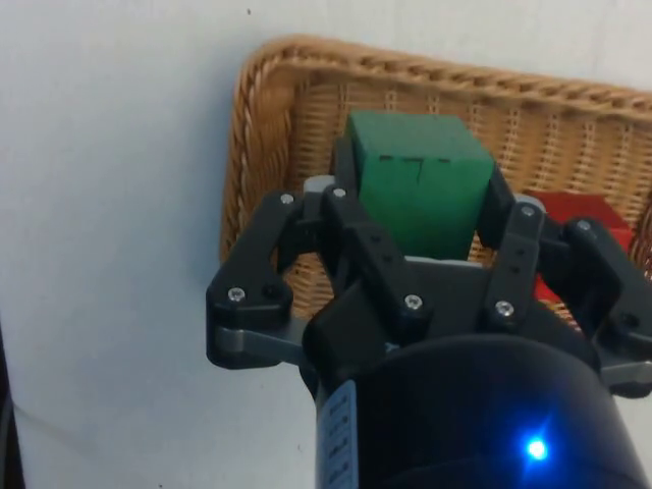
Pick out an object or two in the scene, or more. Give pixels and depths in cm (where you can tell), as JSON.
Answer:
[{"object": "wicker basket", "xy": [263, 131], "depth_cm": 34.7}, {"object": "green block", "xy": [420, 181]}, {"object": "red block", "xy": [582, 211]}]

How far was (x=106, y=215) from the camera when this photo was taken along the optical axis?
0.426 meters

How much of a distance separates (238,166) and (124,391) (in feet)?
0.818

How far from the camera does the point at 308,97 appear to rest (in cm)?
37.3

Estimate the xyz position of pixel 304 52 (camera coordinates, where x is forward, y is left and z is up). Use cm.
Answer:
(31.0, 1.2, 10.1)

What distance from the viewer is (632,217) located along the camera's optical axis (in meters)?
0.412

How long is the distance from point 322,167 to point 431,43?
9.8 cm

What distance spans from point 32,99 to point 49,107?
0.011 metres

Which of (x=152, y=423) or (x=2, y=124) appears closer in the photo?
(x=2, y=124)

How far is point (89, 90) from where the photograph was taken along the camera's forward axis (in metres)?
0.387

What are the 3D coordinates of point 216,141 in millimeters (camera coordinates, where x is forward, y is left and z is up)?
(401, 72, 74)

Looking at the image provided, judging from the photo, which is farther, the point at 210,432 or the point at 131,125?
the point at 210,432

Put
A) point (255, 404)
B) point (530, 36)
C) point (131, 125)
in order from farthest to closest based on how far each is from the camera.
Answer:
point (255, 404), point (131, 125), point (530, 36)

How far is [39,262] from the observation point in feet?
1.455

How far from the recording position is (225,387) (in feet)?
1.625

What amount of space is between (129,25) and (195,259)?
0.157 meters

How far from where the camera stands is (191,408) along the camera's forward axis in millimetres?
505

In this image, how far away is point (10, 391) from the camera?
499mm
